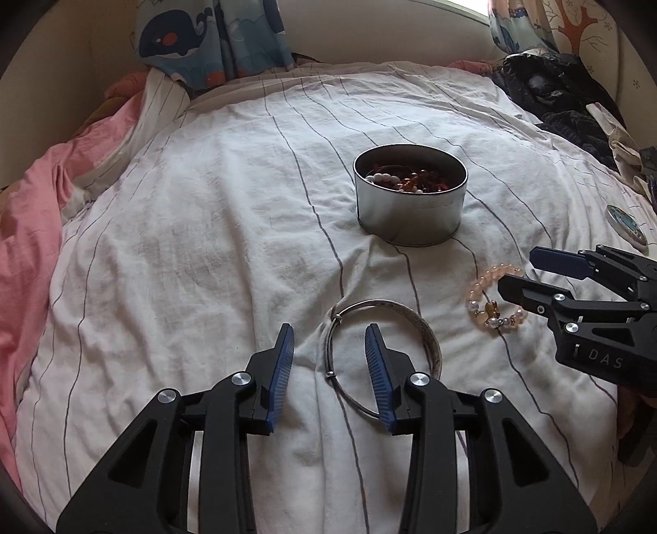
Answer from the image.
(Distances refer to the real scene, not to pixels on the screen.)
The segment joining the spot at 444,117 and the spot at 301,164 has a length of 36.4 centimetres.
Measured from the camera, the closer of the spot at 429,224 and the spot at 444,117 is the spot at 429,224.
Looking at the spot at 245,87 and the spot at 393,331, the one further back is the spot at 245,87.
The spot at 447,406 lies at roughly 6.1 centimetres from the camera.
Looking at the spot at 381,183 and the spot at 301,164, the one further back is the spot at 301,164.
A straight line from the spot at 245,87 to the spot at 393,331 would be 76.9 centimetres long.
A string stretched from the spot at 447,406 to the spot at 381,183 would measure 19.4 centimetres.
